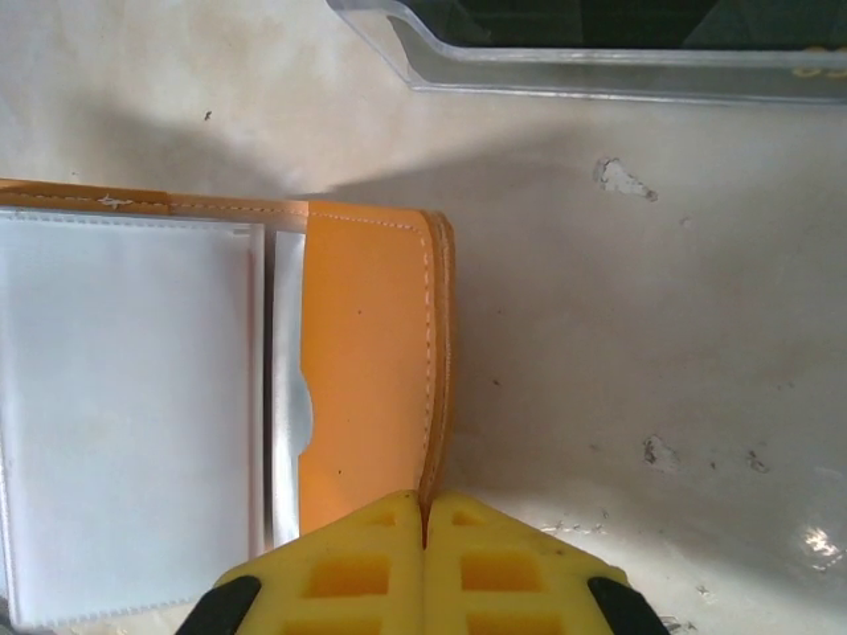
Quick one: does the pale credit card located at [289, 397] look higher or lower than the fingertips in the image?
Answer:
higher
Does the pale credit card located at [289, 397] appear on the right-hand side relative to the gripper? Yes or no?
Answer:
no
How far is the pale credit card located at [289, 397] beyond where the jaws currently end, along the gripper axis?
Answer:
40 millimeters
